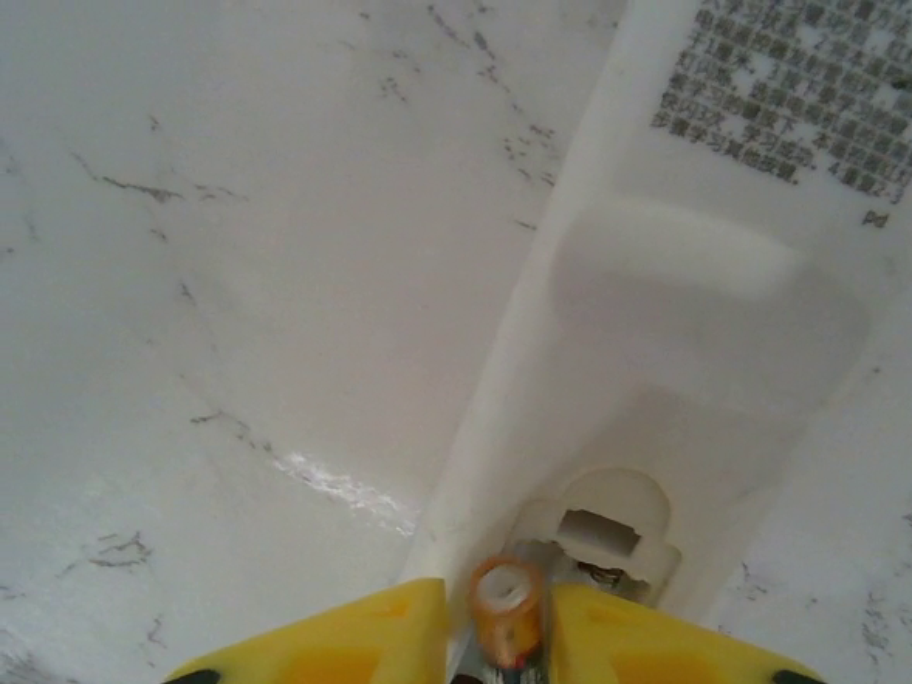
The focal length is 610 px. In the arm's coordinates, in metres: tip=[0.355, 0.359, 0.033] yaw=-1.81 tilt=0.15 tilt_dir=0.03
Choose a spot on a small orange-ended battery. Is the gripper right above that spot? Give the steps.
Small orange-ended battery: at (508, 591)
Where the gripper would land: (499, 611)
Offset right in the image ≈ 0.002 m
Offset up in the image ≈ 0.008 m
Image right, in the arm's axes = (cos(yaw), sin(yaw)) = (cos(-1.81), sin(-1.81)) = (-0.237, -0.972)
Image up, in the arm's axes = (-sin(yaw), cos(yaw)) = (0.972, -0.237)
Move = offset right · image right + offset up · image up = 0.002 · (-0.237, -0.972) + 0.008 · (0.972, -0.237) = (0.007, -0.004) m
Goal = tip + move = (0.355, 0.359) + (0.007, -0.004) = (0.362, 0.355) m
Distance to move = √(0.007² + (-0.004)²) = 0.008 m
Lined up (within 0.02 m)? 0.008 < 0.02, so yes
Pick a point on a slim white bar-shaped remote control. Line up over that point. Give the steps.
Slim white bar-shaped remote control: at (728, 294)
Where the gripper would land: (499, 611)
Offset right in the image ≈ 0.030 m
Offset up in the image ≈ 0.049 m
Image right, in the arm's axes = (cos(yaw), sin(yaw)) = (cos(-1.81), sin(-1.81)) = (-0.237, -0.972)
Image up, in the arm's axes = (-sin(yaw), cos(yaw)) = (0.972, -0.237)
Move = offset right · image right + offset up · image up = 0.030 · (-0.237, -0.972) + 0.049 · (0.972, -0.237) = (0.041, -0.041) m
Goal = tip + move = (0.355, 0.359) + (0.041, -0.041) = (0.396, 0.318) m
Distance to move = √(0.041² + (-0.041)²) = 0.058 m
Lined up to begin with (within 0.02 m)? 0.058 ≥ 0.02, so no
